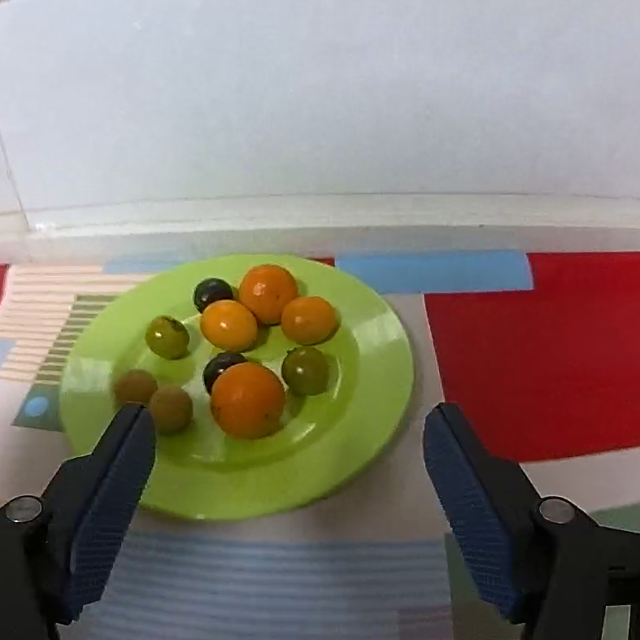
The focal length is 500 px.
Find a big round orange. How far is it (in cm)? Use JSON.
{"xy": [248, 401], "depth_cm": 25.2}
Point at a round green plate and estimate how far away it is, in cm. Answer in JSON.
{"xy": [364, 367], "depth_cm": 29.6}
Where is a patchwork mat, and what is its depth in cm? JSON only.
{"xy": [568, 359], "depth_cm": 29.9}
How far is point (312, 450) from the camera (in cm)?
25.4
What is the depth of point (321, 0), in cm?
29.3
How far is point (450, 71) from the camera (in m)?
0.315
